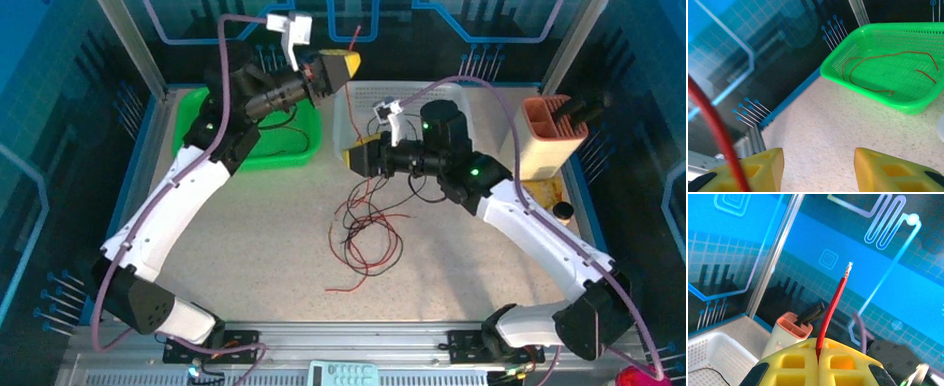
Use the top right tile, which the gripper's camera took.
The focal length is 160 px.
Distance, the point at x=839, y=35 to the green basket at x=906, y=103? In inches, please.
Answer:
21.4 in
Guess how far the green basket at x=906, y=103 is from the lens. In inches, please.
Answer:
12.5 in
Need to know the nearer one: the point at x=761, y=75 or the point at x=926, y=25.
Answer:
the point at x=926, y=25
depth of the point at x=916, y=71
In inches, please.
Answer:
17.8 in
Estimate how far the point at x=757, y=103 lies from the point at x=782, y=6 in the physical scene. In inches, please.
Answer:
16.5 in
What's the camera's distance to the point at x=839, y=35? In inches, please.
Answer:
29.8 in
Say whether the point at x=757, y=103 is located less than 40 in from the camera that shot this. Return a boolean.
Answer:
true
